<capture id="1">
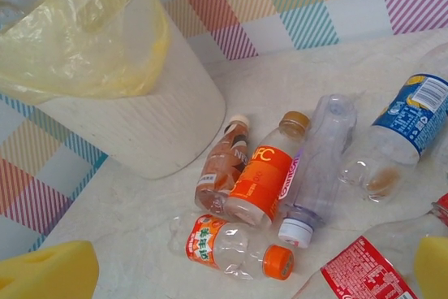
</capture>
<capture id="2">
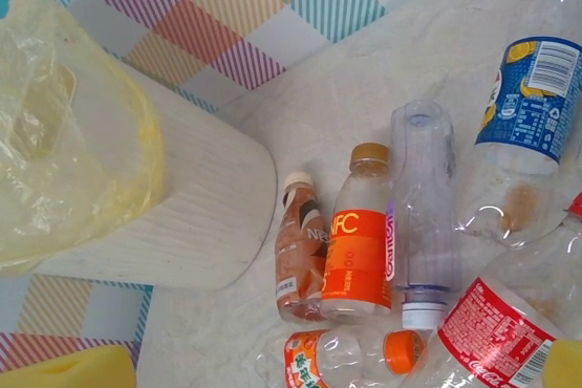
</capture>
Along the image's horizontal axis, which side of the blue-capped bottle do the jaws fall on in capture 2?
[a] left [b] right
[a]
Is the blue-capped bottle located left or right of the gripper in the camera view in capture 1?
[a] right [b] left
[a]
